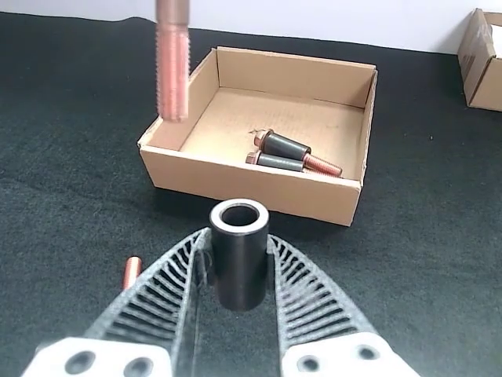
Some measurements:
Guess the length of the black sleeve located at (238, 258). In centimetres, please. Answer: Looks like 3.9 centimetres.
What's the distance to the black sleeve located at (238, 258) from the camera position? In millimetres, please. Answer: It's about 112 millimetres away.
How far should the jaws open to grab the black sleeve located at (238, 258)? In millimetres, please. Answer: Somewhere near 19 millimetres.
